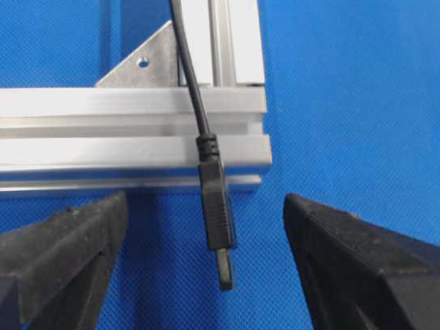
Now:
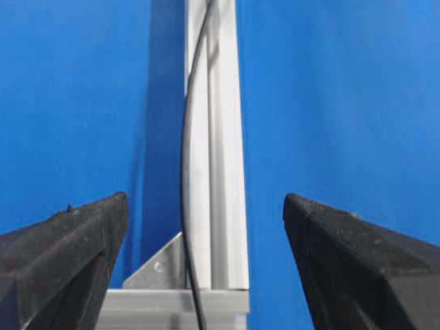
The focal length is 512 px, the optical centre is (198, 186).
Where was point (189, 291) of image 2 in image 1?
[185, 89]
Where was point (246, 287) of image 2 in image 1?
[261, 81]
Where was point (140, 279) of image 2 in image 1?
[119, 77]
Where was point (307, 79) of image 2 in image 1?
out of view
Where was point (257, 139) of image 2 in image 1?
out of view
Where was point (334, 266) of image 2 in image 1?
on the gripper
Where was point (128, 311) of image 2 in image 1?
[105, 115]
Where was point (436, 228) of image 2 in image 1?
out of view
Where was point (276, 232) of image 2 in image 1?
[296, 30]
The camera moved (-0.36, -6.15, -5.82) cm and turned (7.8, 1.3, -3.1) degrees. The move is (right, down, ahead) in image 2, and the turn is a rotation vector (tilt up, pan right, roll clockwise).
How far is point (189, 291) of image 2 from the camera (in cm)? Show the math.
In image 1: (185, 89)
Lens distortion: small
With the camera's turn undone = (185, 89) rotated by (-7.8, -1.3, 3.1) degrees = (177, 159)
Disparity in y = 159 - 291 = -132 px
Pixels from centre = 159 - 186 = -27 px
Depth = (focal length * move down - pixels from centre * move ahead) / disparity = (512 * (-6.15) - (-27) * (-5.82)) / (-132) = (-3148.8 - 157.14) / (-132) = -3305.94 / (-132) = 25.0 cm
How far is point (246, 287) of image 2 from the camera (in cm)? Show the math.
In image 1: (261, 81)
Lens distortion: small
With the camera's turn undone = (261, 81) rotated by (-7.8, -1.3, 3.1) degrees = (252, 155)
Disparity in y = 155 - 287 = -132 px
Pixels from centre = 155 - 186 = -31 px
Depth = (focal length * move down - pixels from centre * move ahead) / disparity = (512 * (-6.15) - (-31) * (-5.82)) / (-132) = (-3148.8 - 180.42) / (-132) = -3329.22 / (-132) = 25.2 cm
